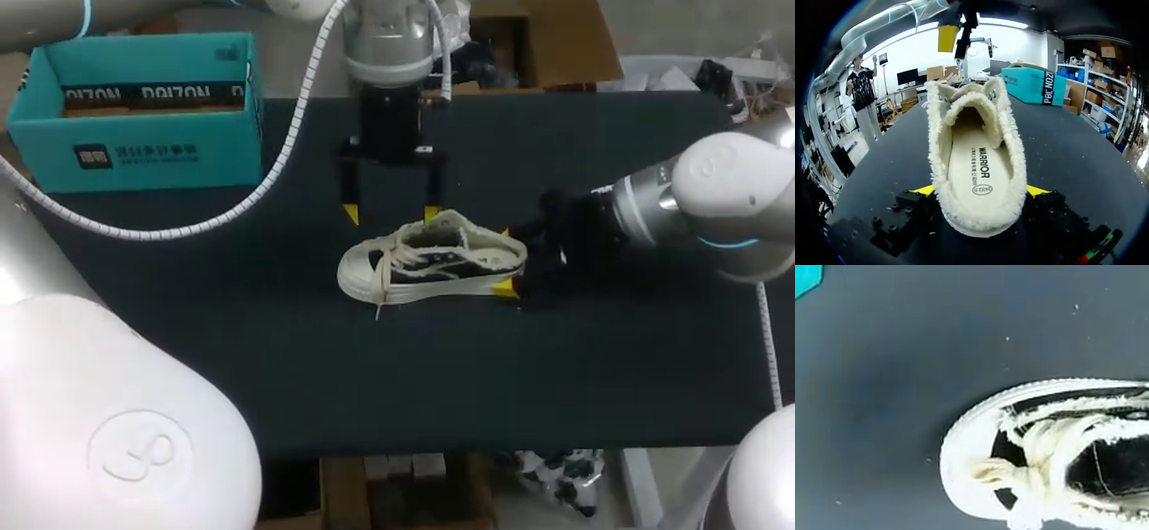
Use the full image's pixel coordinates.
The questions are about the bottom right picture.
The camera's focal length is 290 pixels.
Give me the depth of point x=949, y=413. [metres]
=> 0.25 metres
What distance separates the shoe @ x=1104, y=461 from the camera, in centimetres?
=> 15 centimetres
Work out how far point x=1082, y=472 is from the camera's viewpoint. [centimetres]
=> 15 centimetres
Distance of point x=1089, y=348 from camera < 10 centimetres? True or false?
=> False
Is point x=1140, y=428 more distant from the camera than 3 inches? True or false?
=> True
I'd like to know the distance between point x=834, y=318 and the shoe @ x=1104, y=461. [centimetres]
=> 28 centimetres
